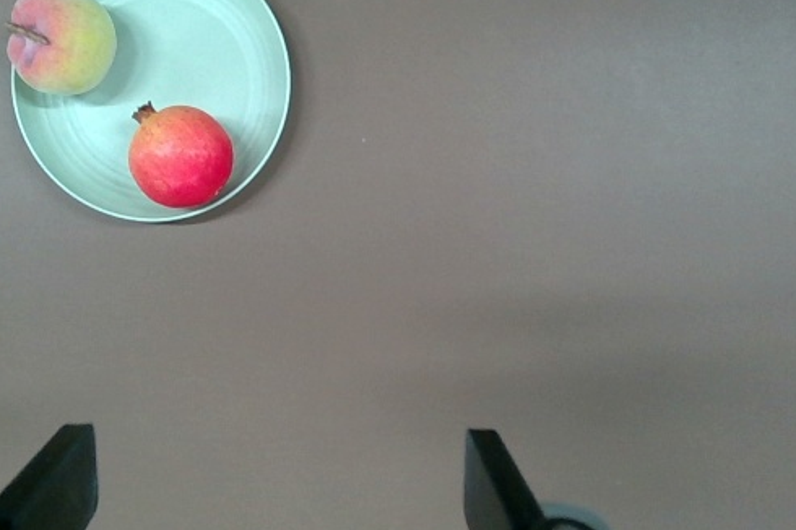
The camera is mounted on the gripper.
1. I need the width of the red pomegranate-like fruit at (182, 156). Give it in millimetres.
78mm
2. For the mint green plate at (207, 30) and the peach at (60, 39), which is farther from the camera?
the mint green plate
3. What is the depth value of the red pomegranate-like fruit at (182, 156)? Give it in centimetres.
47.1cm
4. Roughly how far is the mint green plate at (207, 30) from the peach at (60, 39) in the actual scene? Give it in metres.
0.121m
